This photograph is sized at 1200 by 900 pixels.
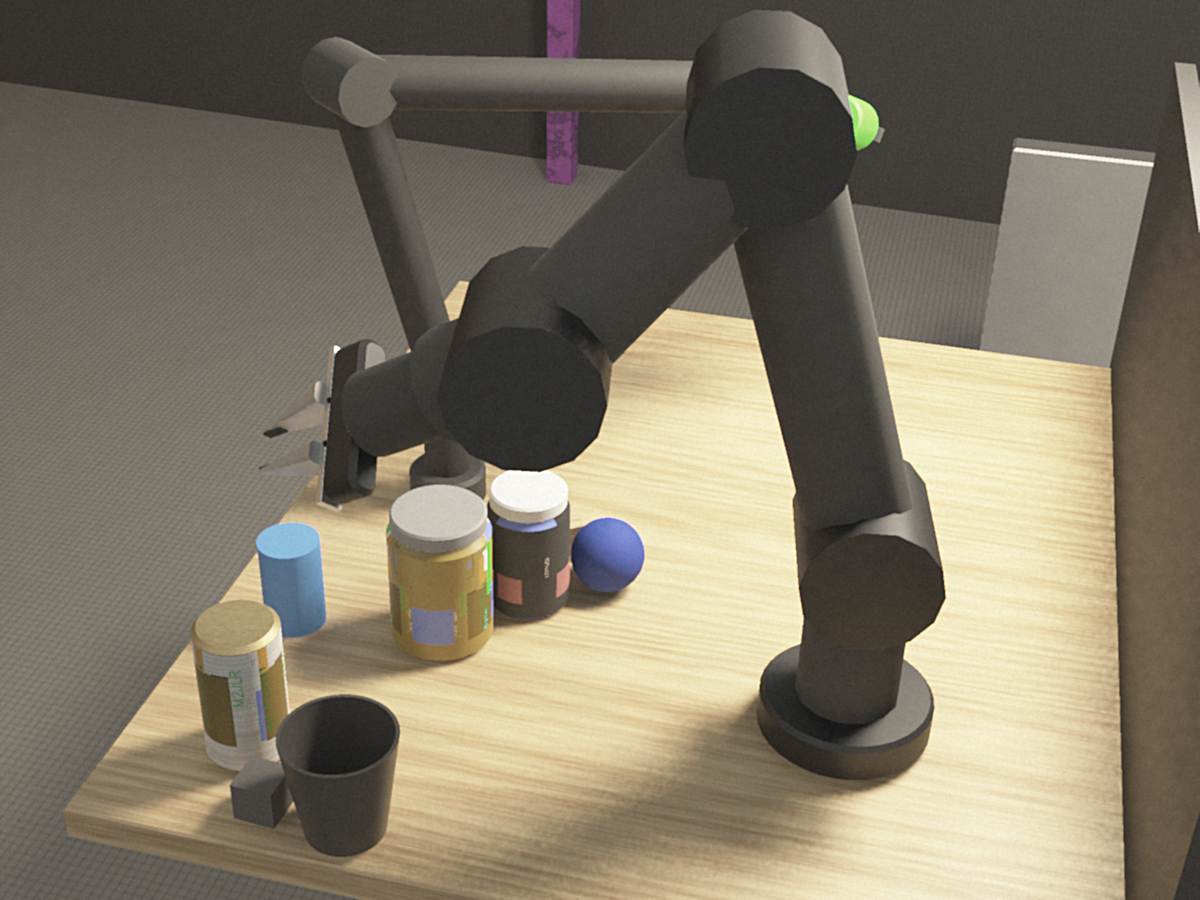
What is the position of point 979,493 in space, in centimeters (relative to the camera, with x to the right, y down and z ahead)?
(37.5, 4.3, 160.7)

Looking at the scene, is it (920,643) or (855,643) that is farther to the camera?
(920,643)

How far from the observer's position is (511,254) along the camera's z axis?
3.540 feet

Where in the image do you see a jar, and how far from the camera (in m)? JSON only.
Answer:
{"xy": [529, 543], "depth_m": 1.370}

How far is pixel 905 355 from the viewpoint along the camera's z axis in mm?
1846

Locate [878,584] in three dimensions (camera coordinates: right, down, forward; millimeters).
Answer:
(200, 97, 1169)

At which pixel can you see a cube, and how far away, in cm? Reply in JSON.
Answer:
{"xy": [260, 793], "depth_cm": 118.6}

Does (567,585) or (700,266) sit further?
(567,585)

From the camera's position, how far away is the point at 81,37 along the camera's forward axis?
15.296ft

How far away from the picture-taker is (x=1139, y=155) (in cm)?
262.4

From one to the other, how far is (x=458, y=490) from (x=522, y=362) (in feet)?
1.241

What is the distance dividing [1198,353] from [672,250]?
445mm

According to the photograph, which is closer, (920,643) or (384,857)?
(384,857)

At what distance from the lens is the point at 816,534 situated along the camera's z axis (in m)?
1.181

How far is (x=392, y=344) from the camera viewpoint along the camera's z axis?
3.497 meters

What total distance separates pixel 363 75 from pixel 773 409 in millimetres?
640

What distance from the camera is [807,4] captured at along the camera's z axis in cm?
397.1

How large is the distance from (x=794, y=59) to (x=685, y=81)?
391 mm

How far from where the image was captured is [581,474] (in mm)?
1620
